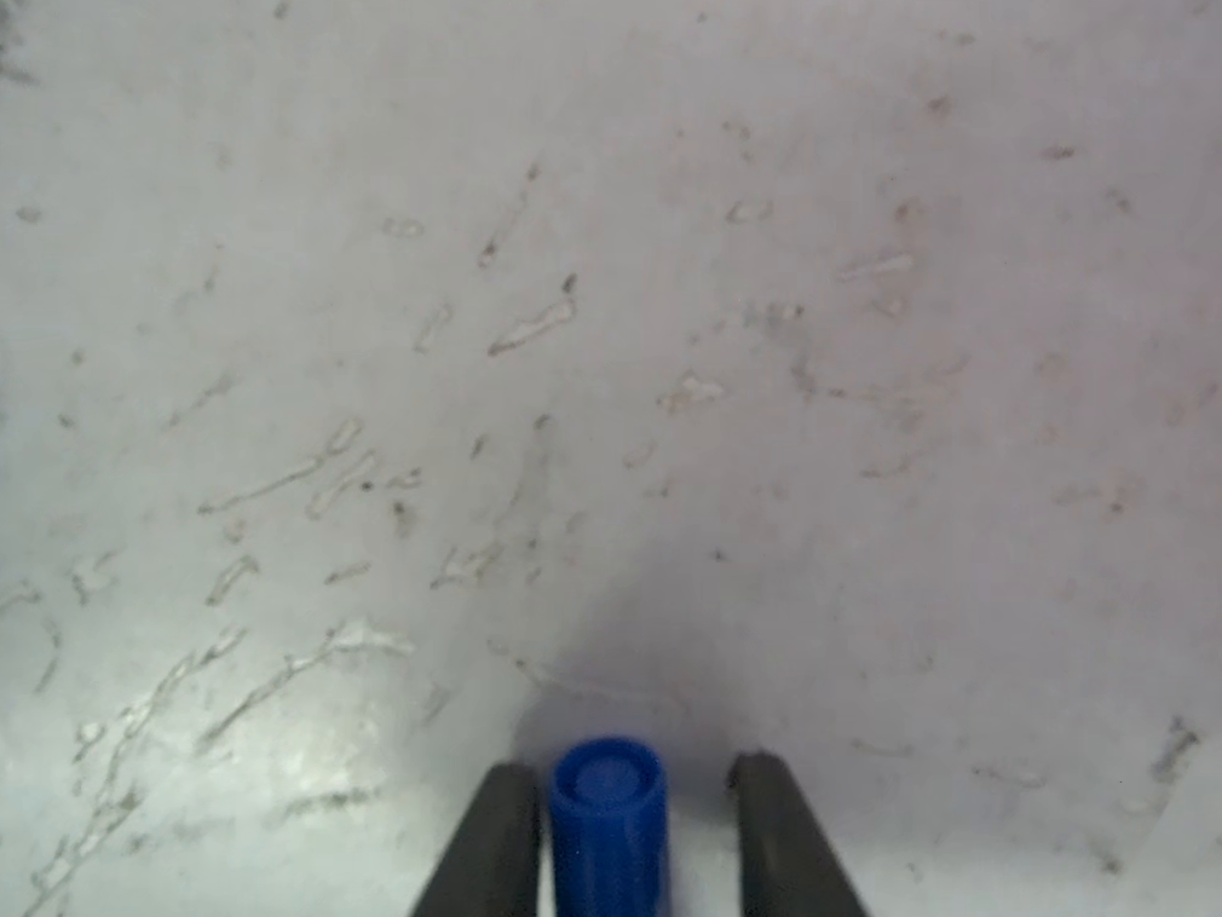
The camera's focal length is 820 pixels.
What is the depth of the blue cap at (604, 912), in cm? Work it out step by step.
Actual size ≈ 1.2 cm
Edge pixels: (557, 915), (671, 909)
Apparent size = √((671 - 557)² + (915 - 909)²) = 114 px
Depth = focal length · actual size / apparent size = 820 · 1.2 / 114 = 8.6 cm
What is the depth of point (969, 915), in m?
0.102
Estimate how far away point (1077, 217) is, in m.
0.089
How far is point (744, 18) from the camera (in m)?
0.085
